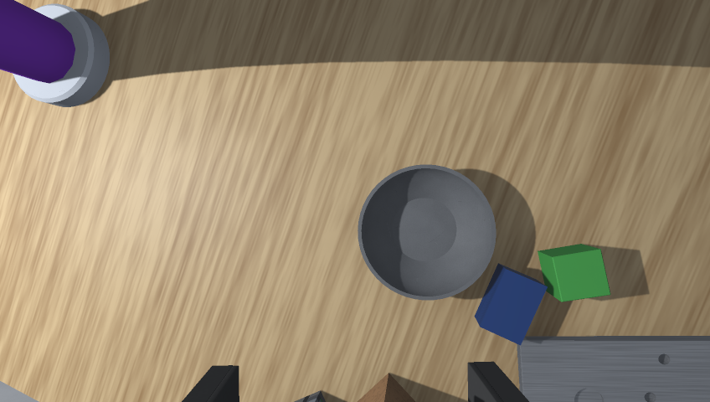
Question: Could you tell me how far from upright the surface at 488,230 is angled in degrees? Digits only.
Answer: 22

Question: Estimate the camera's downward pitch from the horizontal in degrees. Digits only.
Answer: 81

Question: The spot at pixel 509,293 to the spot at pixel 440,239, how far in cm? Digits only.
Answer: 6

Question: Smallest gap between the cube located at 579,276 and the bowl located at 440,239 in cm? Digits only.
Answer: 4

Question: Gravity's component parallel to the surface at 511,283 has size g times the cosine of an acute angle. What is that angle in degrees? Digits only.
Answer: 90

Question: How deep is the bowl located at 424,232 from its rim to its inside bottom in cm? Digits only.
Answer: 3

